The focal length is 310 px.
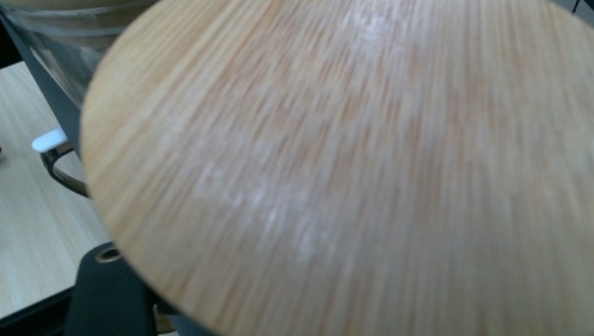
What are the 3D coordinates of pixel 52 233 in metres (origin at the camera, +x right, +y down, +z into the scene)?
(-0.195, 0.051, 0.242)

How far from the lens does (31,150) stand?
0.951 ft

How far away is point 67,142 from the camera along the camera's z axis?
0.547 ft

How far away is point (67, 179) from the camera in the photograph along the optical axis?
0.607 ft

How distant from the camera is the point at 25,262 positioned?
0.748 feet

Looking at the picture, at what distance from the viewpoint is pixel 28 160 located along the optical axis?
0.930 ft

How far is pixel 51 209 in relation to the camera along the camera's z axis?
0.832 ft

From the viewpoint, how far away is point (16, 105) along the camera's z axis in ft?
1.065

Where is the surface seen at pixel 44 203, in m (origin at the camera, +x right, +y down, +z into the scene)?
(-0.215, 0.030, 0.257)

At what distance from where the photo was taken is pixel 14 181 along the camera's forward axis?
0.270 metres
